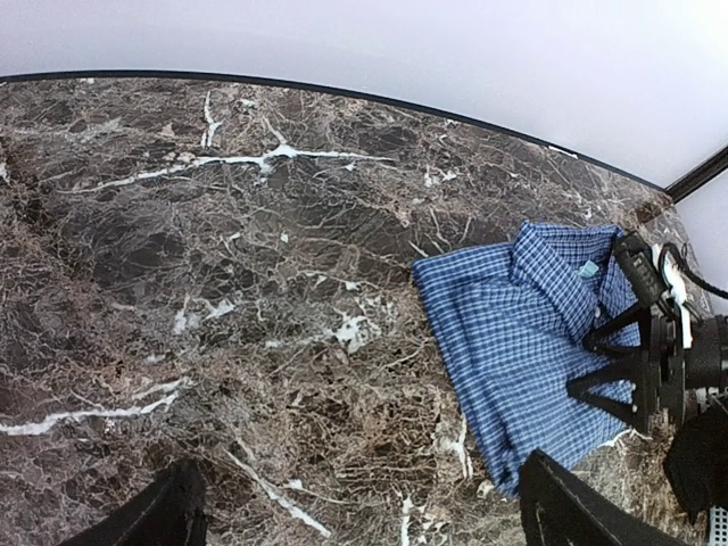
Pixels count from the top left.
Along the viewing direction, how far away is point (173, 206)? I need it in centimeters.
It's 26.7 centimeters away.

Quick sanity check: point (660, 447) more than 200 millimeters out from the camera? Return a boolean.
true

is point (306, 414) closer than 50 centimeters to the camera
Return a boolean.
true

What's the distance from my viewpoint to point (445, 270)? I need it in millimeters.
That's 306 millimeters.

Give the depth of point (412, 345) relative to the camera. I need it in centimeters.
Approximately 28.4 centimeters.

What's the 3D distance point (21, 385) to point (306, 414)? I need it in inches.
Close to 7.7 inches.

